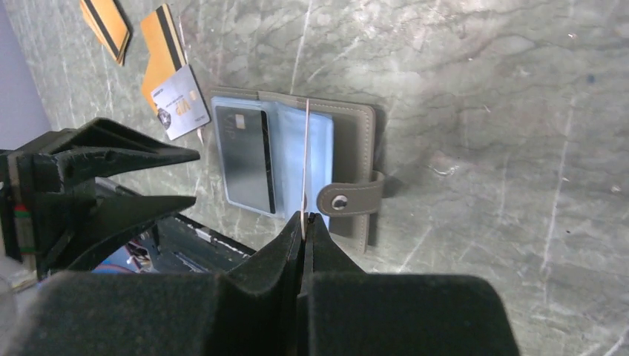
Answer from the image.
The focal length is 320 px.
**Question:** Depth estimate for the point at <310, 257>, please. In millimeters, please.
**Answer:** That's 88 mm.

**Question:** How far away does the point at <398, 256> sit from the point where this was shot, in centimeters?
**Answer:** Roughly 22.1 cm from the viewpoint.

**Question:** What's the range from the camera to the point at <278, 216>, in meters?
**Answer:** Maybe 0.266 m.

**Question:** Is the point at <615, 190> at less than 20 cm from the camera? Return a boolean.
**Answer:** true

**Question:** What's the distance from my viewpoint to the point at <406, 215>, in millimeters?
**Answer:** 206 mm, roughly.

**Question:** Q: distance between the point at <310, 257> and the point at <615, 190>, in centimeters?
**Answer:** They're about 14.1 cm apart.

